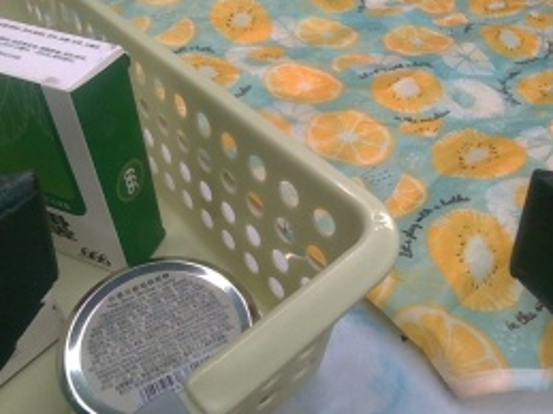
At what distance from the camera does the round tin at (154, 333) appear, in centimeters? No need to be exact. 15 centimeters
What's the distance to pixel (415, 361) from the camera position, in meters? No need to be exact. 0.18 meters
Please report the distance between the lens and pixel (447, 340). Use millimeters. 174 millimeters
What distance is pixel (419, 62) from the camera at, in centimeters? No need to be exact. 32 centimeters
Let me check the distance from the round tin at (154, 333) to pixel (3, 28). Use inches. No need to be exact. 5 inches
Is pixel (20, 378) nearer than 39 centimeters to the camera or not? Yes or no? yes
